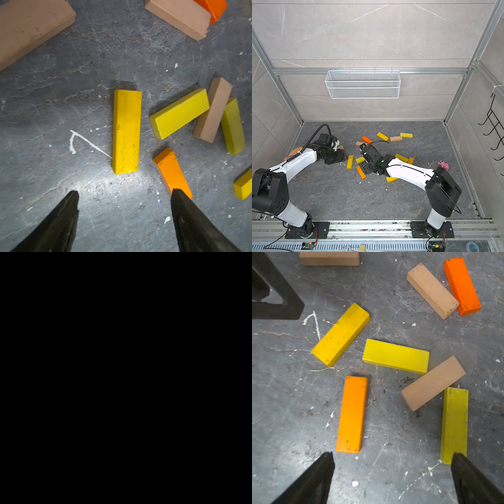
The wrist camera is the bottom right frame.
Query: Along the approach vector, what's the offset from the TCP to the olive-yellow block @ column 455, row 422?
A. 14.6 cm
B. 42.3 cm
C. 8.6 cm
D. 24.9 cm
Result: C
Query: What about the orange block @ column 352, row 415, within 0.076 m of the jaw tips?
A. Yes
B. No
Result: B
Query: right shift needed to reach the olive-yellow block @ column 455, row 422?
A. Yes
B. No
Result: A
